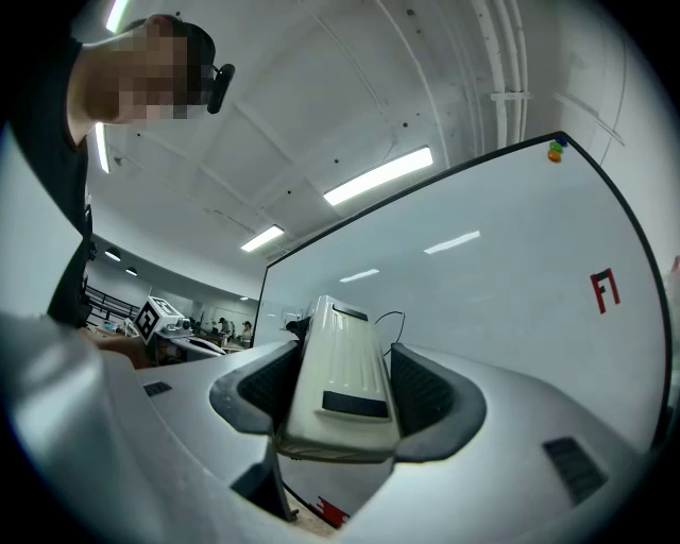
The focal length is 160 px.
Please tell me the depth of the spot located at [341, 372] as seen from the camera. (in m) Approx. 0.07 m.
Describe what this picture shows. A fisheye view from a gripper shows a pale ribbed object between its jaws in front of a large whiteboard, with a person in a dark cap at the upper left of a brightly lit indoor room.
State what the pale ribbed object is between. The pale ribbed object is between the two black pads of the gripper.
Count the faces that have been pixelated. One face.
